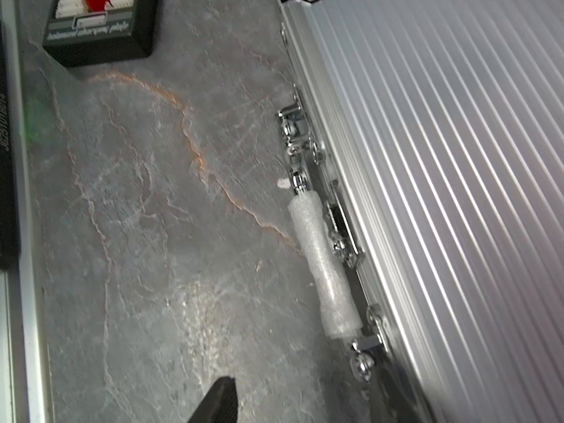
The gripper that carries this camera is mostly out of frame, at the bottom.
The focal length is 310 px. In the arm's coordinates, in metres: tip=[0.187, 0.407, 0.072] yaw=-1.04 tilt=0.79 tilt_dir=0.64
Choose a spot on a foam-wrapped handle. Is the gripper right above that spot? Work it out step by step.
Foam-wrapped handle: pixel (339, 315)
Spot straight below the gripper: (311, 378)
Offset right in the image ≈ 0.013 m
Offset up in the image ≈ 0.026 m
Image right, in the arm's axes = (cos(yaw), sin(yaw)) = (cos(-1.04), sin(-1.04)) = (0.506, -0.862)
Image up, in the arm's axes = (-sin(yaw), cos(yaw)) = (0.862, 0.506)
Move = offset right · image right + offset up · image up = 0.013 · (0.506, -0.862) + 0.026 · (0.862, 0.506) = (0.029, 0.002) m
Goal = tip + move = (0.187, 0.407) + (0.029, 0.002) = (0.216, 0.409) m
Distance to move = √(0.029² + 0.002²) = 0.029 m
Lined up (within 0.02 m)? 0.029 ≥ 0.02, so no
